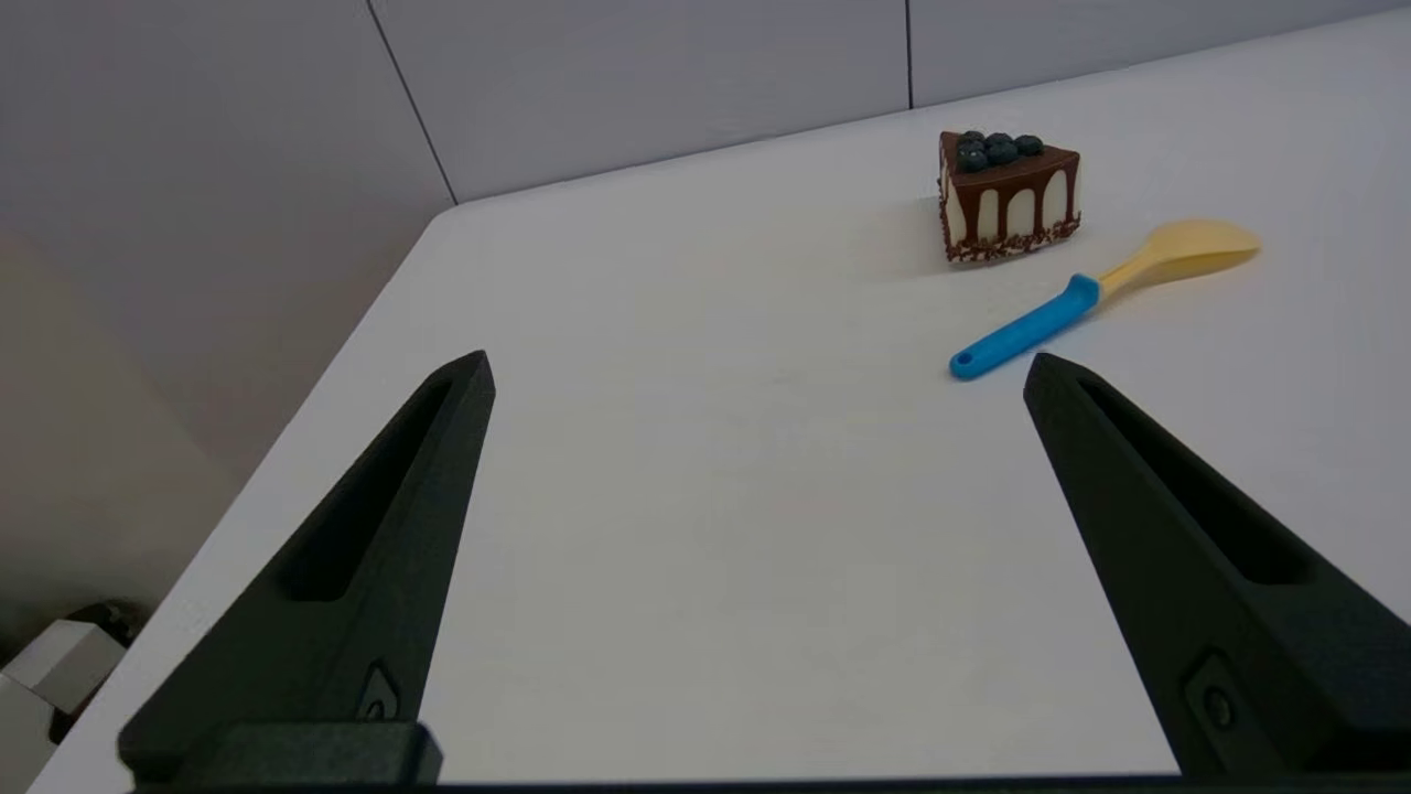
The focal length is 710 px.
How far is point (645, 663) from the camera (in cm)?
23.4
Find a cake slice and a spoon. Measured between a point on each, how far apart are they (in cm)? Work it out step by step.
Cake slice: at (1006, 180), depth ≈ 35.6 cm
Spoon: at (1187, 249), depth ≈ 33.4 cm
Offset across the image ≈ 8.7 cm
Depth offset = 35.6 - 33.4 = 2.2 cm
Total distance = √(offset across the image² + depth offset²) = √(8.7² + 2.2²) = 9.0 cm
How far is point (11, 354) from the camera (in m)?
0.703
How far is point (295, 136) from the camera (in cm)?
58.5
